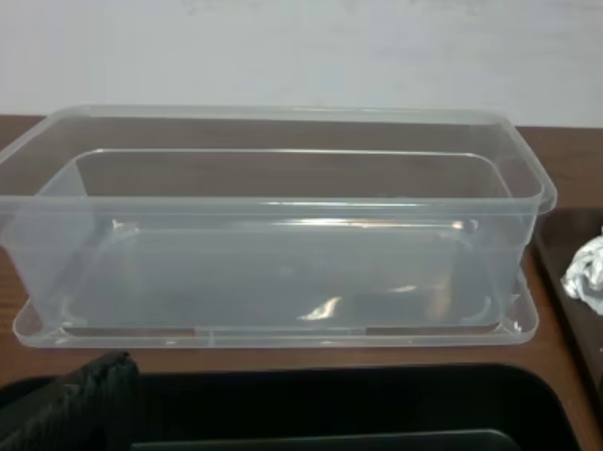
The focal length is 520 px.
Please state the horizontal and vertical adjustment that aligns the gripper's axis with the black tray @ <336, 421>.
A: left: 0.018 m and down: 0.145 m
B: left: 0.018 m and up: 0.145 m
A
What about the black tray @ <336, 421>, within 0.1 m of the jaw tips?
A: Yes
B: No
B
